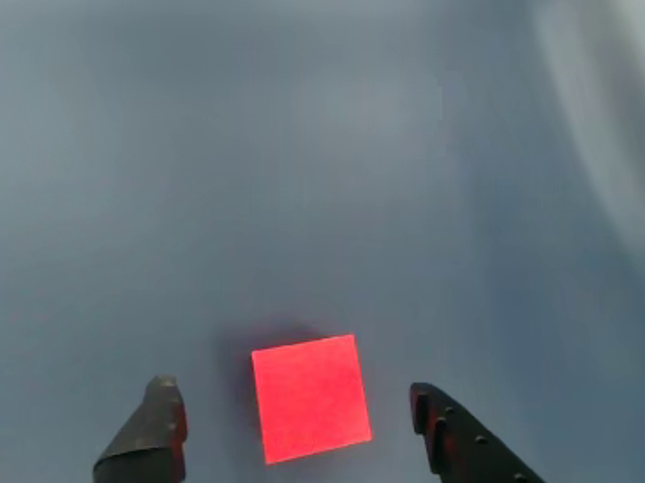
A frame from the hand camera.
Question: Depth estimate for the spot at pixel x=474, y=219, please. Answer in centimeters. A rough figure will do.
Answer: Around 25 cm.

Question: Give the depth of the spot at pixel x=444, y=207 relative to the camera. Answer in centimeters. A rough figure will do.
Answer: Around 25 cm.

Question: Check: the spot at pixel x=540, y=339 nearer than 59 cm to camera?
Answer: Yes.

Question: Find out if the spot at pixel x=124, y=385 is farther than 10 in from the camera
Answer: No.

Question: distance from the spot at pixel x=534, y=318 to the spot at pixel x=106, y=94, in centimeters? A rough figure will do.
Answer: Around 19 cm.

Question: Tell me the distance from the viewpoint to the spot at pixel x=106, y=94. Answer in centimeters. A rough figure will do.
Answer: Around 23 cm.

